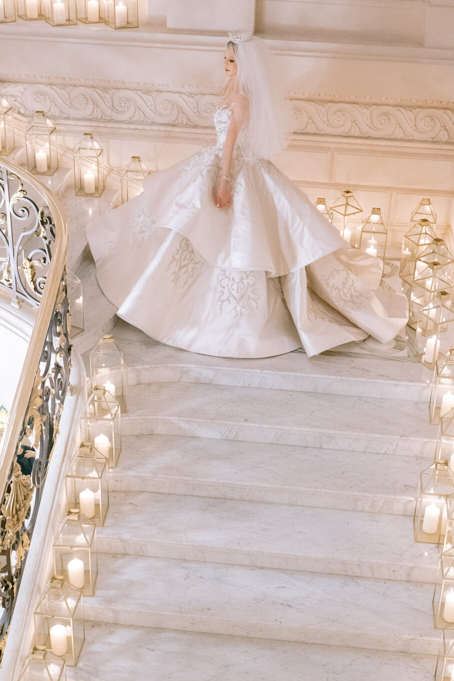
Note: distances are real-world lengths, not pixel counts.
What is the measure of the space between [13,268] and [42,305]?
859mm

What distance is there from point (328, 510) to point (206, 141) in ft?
11.1

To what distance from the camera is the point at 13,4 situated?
7021 millimetres

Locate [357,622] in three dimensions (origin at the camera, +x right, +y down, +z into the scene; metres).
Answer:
(0.61, 1.33, 4.24)

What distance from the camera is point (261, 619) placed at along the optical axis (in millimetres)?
4250

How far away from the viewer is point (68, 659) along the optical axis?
13.6 ft

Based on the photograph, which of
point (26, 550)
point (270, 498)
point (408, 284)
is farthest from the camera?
point (408, 284)

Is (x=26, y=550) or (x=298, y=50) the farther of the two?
(x=298, y=50)

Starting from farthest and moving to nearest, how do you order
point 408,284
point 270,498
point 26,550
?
point 408,284 > point 270,498 > point 26,550

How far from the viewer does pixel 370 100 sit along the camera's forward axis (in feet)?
22.2

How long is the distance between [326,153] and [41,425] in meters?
3.69

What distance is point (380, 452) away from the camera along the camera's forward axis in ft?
16.4

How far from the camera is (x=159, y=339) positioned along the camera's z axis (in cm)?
541

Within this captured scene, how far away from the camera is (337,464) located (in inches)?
193

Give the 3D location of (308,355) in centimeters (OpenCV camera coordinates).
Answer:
(49, 9, 537)

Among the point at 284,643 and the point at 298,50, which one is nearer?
the point at 284,643

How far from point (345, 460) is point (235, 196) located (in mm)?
1646

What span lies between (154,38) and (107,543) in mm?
3968

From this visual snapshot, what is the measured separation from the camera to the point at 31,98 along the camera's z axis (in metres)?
7.09

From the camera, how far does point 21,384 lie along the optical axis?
3.98 m

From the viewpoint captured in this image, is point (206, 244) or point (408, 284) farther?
point (408, 284)

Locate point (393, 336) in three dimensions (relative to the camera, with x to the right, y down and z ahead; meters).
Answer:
(1.02, -0.02, 5.50)

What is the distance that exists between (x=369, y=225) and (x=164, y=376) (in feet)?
7.35
